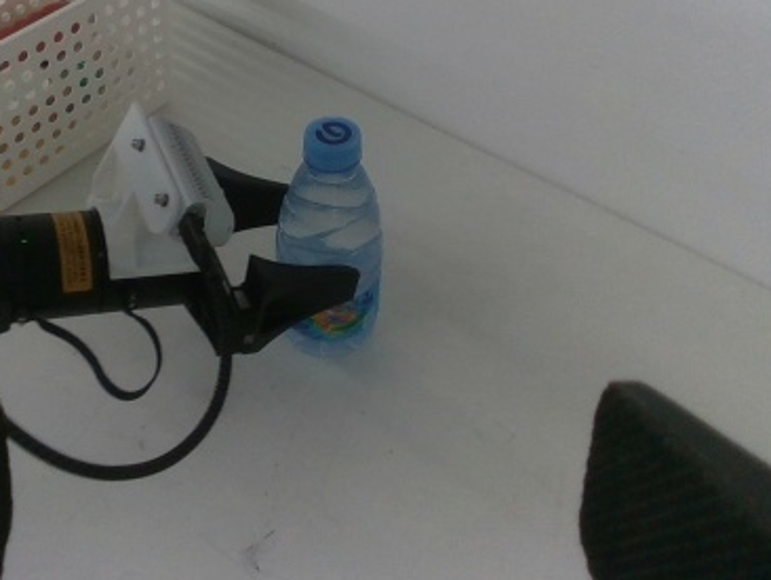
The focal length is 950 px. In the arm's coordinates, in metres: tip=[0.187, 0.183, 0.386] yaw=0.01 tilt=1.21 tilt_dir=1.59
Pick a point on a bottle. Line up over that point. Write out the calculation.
Bottle: pixel (329, 245)
Going straight down, the gripper lands: below the picture
Gap right in the picture ≈ 0.033 m
Gap up in the picture ≈ 0.311 m
Picture right, in the arm's axes = (cos(yaw), sin(yaw)) = (cos(0.01), sin(0.01)) = (1.000, 0.010)
Picture up, in the arm's axes = (-sin(yaw), cos(yaw)) = (-0.010, 1.000)
Move = gap right × picture right + gap up × picture up = 0.033 × (1.000, 0.010) + 0.311 × (-0.010, 1.000) = (0.030, 0.311) m
Target = tip + move = (0.187, 0.183) + (0.030, 0.311) = (0.217, 0.494) m
Length of the move = √(0.030² + 0.311²) = 0.312 m
Lined up before moving (within 0.02 m)? 0.312 ≥ 0.02, so no
